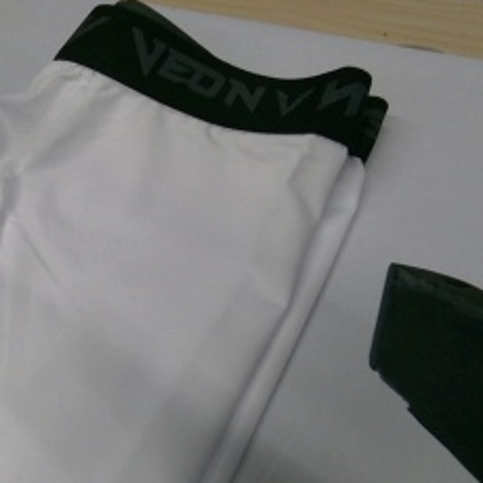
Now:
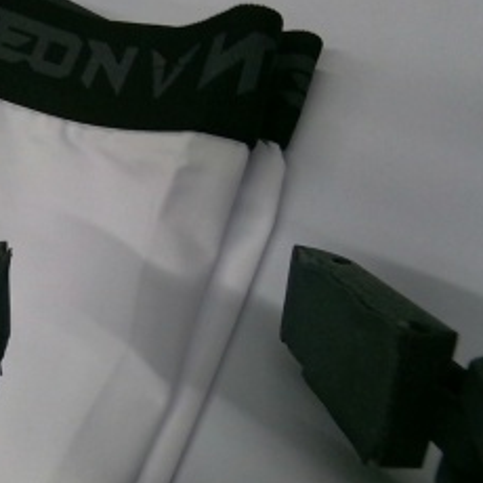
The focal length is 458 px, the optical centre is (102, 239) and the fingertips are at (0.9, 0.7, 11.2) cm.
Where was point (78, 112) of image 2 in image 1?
[221, 119]
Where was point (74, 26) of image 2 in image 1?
[220, 68]
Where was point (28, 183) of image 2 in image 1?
[170, 166]
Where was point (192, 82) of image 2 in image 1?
[312, 106]
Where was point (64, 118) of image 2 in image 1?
[210, 122]
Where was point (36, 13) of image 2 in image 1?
[196, 56]
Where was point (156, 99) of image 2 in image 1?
[283, 115]
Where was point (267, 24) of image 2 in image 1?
[365, 80]
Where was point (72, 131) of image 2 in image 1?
[215, 131]
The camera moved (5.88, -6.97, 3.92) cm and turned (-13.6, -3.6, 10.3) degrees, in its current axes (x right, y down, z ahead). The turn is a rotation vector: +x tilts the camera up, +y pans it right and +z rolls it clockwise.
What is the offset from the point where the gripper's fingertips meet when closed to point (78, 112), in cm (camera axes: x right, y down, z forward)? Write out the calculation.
In image 1: (221, 119)
Lens distortion: small
With the camera's turn undone = (221, 119) rotated by (13.6, 3.6, -10.3) degrees = (230, -36)
Disparity in x = 230 − 78 = 152 px
Pixels from centre = 230 − 102 = 128 px
Depth = (focal length × move right − pixels from centre × move ahead) ÷ disparity = (458 × 5.88 − 128 × 3.92) ÷ 152 = (2693.04 − 501.76) ÷ 152 = 2191.28 ÷ 152 = 14.4 cm
Right of the camera = (x − centre x) × depth ÷ focal length = (78 − 102) × 14.4 ÷ 458 = -0.8 cm
Down from the camera = (y − centre y) × depth ÷ focal length = (112 − 239) × 14.4 ÷ 458 = -4.0 cm
From the fingertips = (right, down, depth) − fingertips = (-0.8, -4.0, 14.4) − (0.9, 0.7, 11.2) = (-1.7, -4.7, 3.2) cm
If I closed now, would that point be between the fingertips? no
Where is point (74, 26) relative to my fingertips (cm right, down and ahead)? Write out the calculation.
In image 1: (220, 68)
Lens distortion: small
With the camera's turn undone = (220, 68) rotated by (13.6, 3.6, -10.3) degrees = (221, -100)
Disparity in x = 221 − 74 = 147 px
Pixels from centre = 221 − 102 = 119 px
Depth = (focal length × move right − pixels from centre × move ahead) ÷ disparity = (458 × 5.88 − 119 × 3.92) ÷ 147 = (2693.04 − 466.48) ÷ 147 = 2226.56 ÷ 147 = 15.1 cm
Right of the camera = (x − centre x) × depth ÷ focal length = (74 − 102) × 15.1 ÷ 458 = -0.9 cm
Down from the camera = (y − centre y) × depth ÷ focal length = (26 − 239) × 15.1 ÷ 458 = -7.0 cm
From the fingertips = (right, down, depth) − fingertips = (-0.9, -7.0, 15.1) − (0.9, 0.7, 11.2) = (-1.8, -7.7, 3.9) cm
If I closed now, would that point be between the fingertips? no
